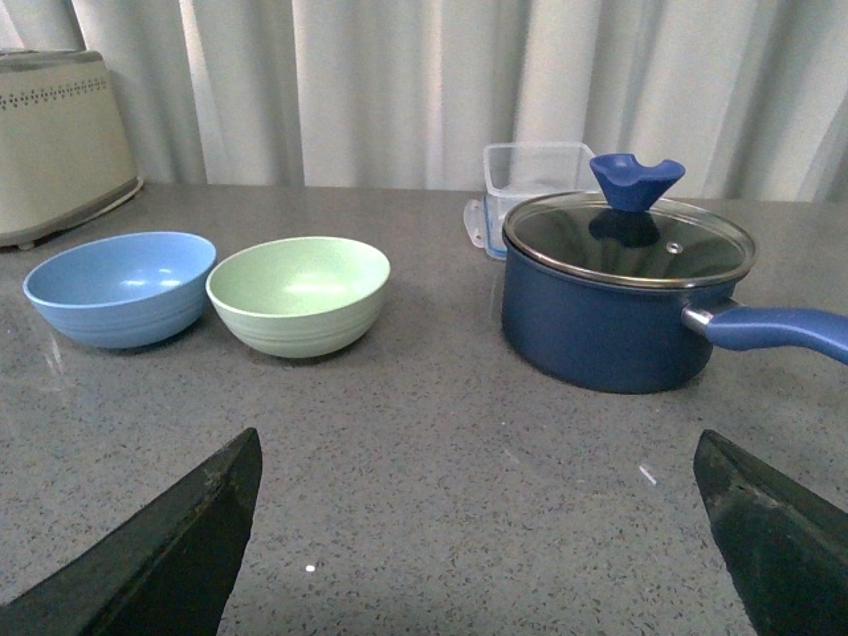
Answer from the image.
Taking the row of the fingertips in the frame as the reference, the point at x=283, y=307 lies above it.
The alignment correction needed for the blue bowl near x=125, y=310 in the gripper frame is 0.212 meters left and 0.101 meters down.
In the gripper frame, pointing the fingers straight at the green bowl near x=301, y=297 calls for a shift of 0.115 meters left and 0.137 meters down.
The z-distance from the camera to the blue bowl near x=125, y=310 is 0.356 meters.
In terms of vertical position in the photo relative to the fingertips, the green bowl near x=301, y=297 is further up.
